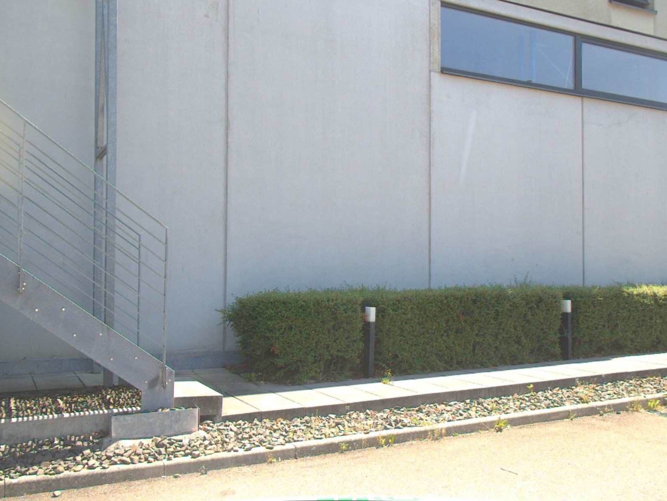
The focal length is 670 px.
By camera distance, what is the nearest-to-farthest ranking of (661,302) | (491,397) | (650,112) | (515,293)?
(491,397)
(515,293)
(661,302)
(650,112)

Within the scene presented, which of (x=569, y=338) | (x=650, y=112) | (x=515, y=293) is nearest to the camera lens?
(x=515, y=293)

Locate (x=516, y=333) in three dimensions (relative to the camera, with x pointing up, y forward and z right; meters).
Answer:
(-0.96, 8.14, 2.22)

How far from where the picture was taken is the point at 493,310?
7973mm

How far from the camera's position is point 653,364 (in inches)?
313

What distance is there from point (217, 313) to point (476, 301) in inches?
119

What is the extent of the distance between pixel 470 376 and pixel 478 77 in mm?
4269

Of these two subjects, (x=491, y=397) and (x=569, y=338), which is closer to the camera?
(x=491, y=397)

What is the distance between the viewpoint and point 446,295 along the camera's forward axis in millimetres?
7637

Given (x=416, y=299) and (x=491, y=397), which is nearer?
(x=491, y=397)

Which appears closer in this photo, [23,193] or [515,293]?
[23,193]

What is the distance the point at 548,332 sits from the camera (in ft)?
27.5

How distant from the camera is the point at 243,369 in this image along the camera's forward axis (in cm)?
745

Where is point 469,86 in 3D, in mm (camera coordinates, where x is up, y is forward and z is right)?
(2189, 9443, 1907)

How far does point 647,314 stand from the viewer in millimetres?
9258

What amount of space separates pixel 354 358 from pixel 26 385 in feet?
10.6

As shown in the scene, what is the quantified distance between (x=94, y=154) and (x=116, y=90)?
0.68 metres

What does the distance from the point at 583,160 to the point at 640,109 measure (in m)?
1.62

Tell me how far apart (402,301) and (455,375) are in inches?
38.0

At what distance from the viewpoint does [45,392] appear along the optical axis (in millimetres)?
5981

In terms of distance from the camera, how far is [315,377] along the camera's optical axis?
705 cm

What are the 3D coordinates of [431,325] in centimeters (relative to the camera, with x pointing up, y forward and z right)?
(-80, 759, 111)

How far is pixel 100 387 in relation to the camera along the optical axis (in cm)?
606
